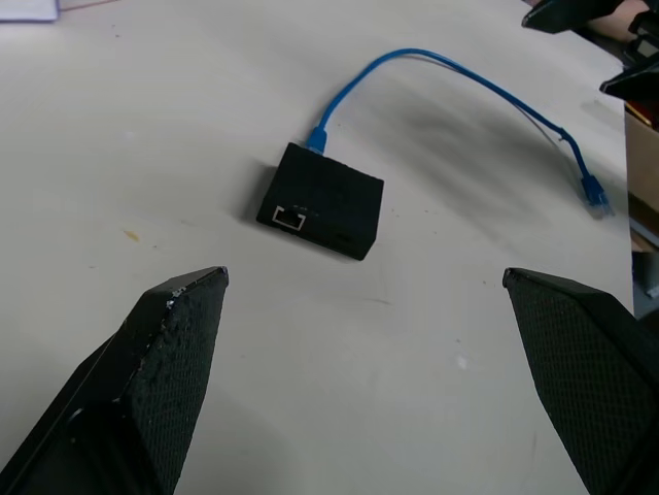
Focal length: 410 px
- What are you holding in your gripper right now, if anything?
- I'm not holding anything.
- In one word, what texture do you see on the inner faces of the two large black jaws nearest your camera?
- Mesh
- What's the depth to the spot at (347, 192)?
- approx. 7.9in
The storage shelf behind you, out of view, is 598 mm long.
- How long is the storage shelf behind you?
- The storage shelf is 598 mm long.
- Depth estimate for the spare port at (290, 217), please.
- approx. 7.3in
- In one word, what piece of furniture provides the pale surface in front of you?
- Table
